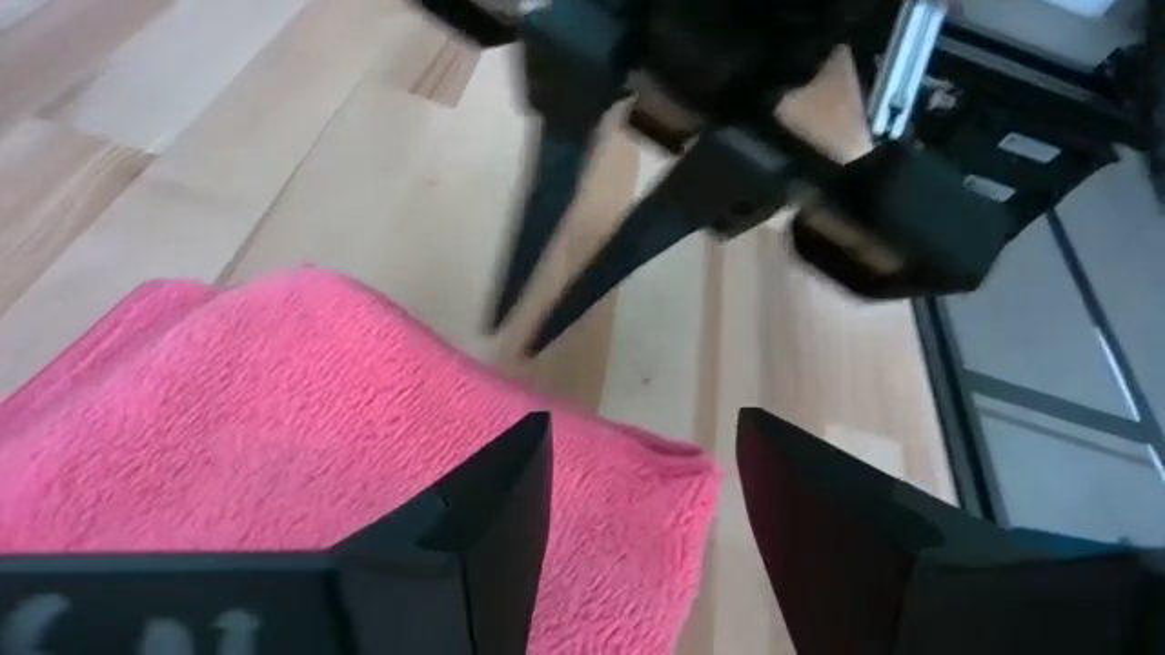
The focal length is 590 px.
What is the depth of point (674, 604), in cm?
16.1
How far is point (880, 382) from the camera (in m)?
0.24
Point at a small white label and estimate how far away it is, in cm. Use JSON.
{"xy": [1025, 146], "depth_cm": 45.3}
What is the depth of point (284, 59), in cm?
26.4
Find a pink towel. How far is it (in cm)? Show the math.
Position in the image: (252, 410)
Edge pixels: (28, 385), (710, 515)
Span in pixels = sqrt((710 - 28)^2 + (515 - 385)^2) = 694 px
Actual span: about 19.4 cm
Depth = focal length * actual span / span in pixels = 590 * 19.4 / 694 = 16.5 cm
